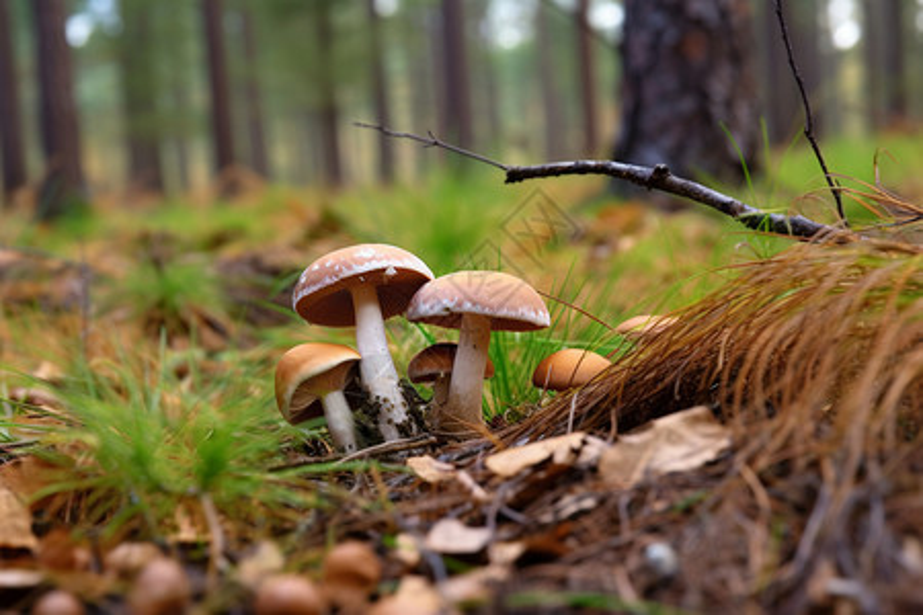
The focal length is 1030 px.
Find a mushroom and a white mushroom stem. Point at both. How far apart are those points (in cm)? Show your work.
Mushroom: pixel (366, 310), depth ~ 58.3 cm
White mushroom stem: pixel (378, 361), depth ~ 57.8 cm
Difference across the image ~ 3.0 cm
Depth difference = 58.3 - 57.8 = 0.5 cm
Total distance = sqrt(difference across the image**2 + depth difference**2) = sqrt(3.0**2 + 0.5**2) = 3.0 cm
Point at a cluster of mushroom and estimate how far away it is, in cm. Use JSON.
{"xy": [423, 302], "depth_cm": 53.3}
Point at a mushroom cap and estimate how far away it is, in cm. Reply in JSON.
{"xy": [478, 300], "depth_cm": 52.5}
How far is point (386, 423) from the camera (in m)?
0.576
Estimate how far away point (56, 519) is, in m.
0.496
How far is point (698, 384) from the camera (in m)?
0.532
